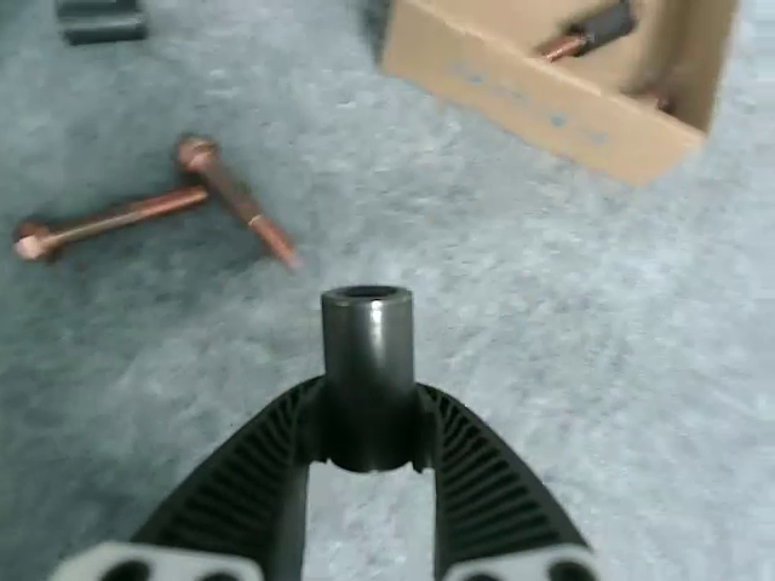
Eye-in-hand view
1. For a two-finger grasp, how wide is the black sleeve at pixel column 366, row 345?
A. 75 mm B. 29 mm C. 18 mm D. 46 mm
C
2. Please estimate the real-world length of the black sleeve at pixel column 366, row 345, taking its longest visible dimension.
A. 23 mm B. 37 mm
B
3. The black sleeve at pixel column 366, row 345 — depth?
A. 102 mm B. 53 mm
A
